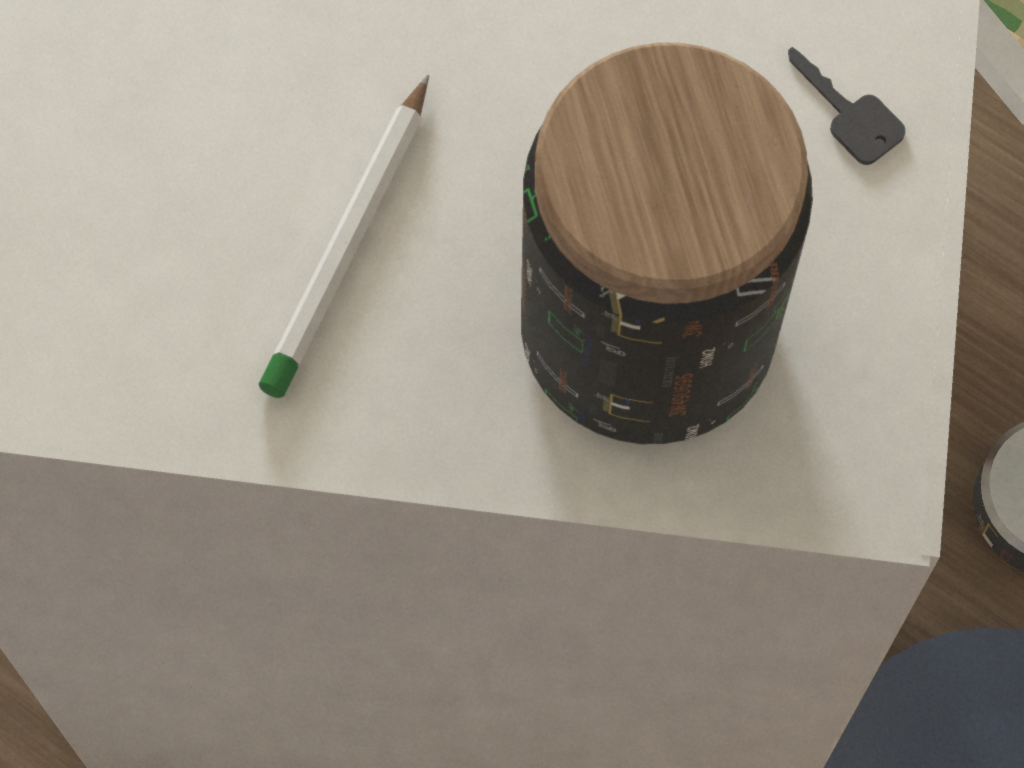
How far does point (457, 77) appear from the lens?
91.0 centimetres

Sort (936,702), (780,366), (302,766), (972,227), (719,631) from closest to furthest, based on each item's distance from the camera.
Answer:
(780,366) → (719,631) → (302,766) → (936,702) → (972,227)

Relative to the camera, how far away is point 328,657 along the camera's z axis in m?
1.07

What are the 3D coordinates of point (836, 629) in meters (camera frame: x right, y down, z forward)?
(0.119, 0.090, 0.930)

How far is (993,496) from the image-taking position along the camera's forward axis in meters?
1.39

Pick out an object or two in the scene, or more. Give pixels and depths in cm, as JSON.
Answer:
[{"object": "key", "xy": [854, 116], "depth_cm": 90.1}]

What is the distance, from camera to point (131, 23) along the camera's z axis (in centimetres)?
91.7

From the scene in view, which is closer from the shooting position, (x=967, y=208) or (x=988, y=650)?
(x=988, y=650)

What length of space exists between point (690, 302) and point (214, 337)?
198mm

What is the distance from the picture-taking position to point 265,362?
2.857 feet

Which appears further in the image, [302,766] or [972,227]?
[972,227]

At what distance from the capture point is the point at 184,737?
1255mm

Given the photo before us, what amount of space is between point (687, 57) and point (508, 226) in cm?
14.4

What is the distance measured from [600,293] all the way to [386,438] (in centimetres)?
13.5

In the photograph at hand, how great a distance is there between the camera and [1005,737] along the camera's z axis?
4.492ft

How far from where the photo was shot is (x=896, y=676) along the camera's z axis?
1.37m

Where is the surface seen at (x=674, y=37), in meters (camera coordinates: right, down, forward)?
(0.059, -0.125, 0.916)

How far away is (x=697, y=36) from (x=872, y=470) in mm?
174
